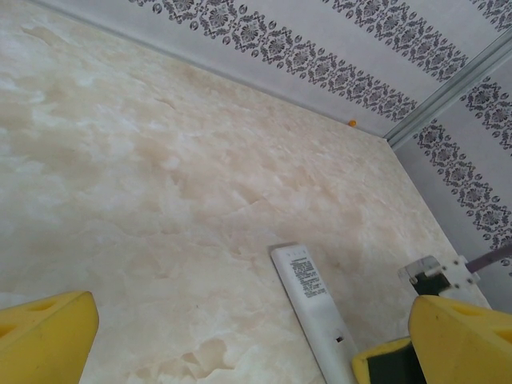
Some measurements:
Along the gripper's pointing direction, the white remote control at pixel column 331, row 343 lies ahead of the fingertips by 14.2 centimeters.
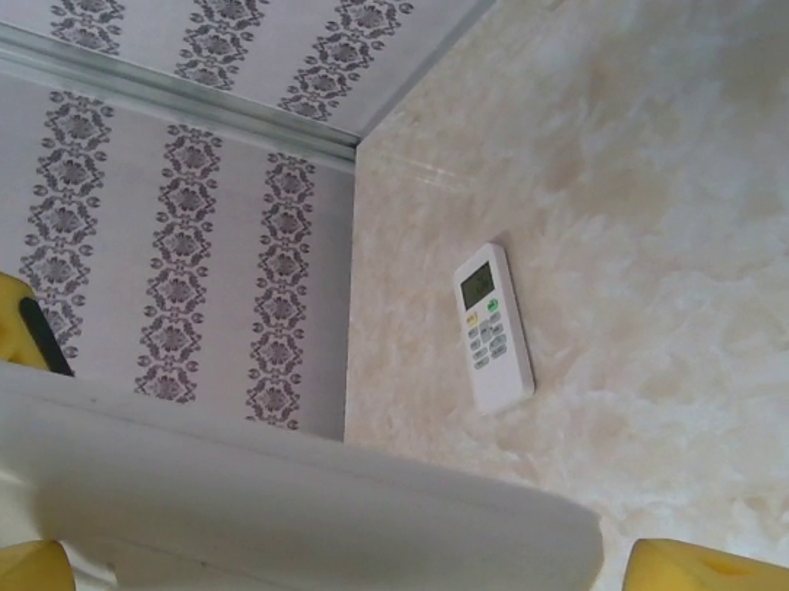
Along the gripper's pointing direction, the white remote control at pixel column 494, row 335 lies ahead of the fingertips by 32.7 centimeters.
